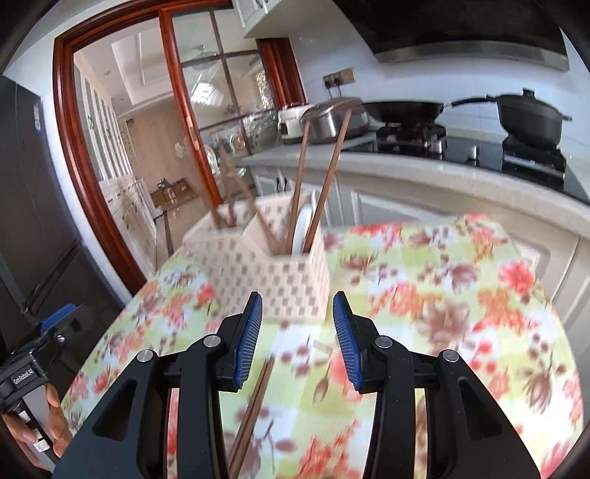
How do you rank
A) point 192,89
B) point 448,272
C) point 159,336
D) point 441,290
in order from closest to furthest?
point 441,290 < point 448,272 < point 159,336 < point 192,89

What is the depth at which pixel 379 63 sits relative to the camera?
0.838 metres

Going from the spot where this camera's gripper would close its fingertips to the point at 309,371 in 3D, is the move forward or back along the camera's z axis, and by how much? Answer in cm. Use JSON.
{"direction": "forward", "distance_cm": 9.9}

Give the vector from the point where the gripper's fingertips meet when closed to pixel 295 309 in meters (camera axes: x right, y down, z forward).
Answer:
(-0.002, 0.046, 0.150)

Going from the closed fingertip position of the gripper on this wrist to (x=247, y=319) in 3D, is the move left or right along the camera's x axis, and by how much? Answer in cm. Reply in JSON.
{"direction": "left", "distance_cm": 2.2}

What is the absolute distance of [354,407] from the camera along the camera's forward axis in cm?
17.8

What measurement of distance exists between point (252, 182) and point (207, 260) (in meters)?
1.400

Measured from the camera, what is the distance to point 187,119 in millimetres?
1133

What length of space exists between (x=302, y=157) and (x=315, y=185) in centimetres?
62.8

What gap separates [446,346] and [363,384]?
21.4 centimetres

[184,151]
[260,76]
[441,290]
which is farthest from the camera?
[184,151]

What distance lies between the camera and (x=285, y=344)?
0.269 metres

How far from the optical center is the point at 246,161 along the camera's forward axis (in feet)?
4.199

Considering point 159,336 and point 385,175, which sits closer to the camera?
point 159,336

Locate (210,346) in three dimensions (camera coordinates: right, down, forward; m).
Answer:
(-0.031, 0.037, 0.072)

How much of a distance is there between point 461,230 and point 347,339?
16.34 inches

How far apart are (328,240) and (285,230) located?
0.167 m

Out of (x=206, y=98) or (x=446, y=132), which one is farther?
(x=206, y=98)

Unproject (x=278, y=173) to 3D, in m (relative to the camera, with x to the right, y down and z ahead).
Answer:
(-0.085, -0.334, 1.053)

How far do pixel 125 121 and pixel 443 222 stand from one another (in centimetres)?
600.2

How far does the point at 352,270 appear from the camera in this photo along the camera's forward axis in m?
0.359

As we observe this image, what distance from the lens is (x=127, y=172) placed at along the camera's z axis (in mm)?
2405

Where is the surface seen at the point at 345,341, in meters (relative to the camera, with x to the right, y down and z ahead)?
(0.020, 0.041, 0.088)

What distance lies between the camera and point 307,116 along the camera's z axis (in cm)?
97.7

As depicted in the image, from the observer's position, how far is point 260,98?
1397mm

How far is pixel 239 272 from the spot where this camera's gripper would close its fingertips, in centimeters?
14.7

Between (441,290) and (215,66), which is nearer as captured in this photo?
(441,290)
